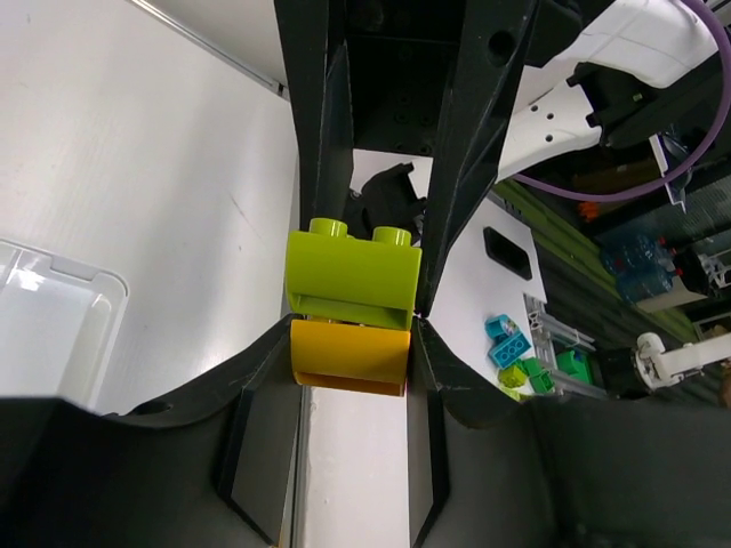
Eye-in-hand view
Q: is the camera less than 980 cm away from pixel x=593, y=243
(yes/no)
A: yes
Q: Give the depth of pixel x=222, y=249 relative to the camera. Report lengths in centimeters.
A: The camera is 49.0 cm from pixel x=222, y=249.
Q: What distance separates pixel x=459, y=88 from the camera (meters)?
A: Depth: 0.129 m.
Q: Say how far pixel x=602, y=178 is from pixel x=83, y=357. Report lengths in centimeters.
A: About 408.4 cm.
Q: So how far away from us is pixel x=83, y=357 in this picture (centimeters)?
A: 35.8 cm or so.
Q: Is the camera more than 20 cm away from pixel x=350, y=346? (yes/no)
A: no
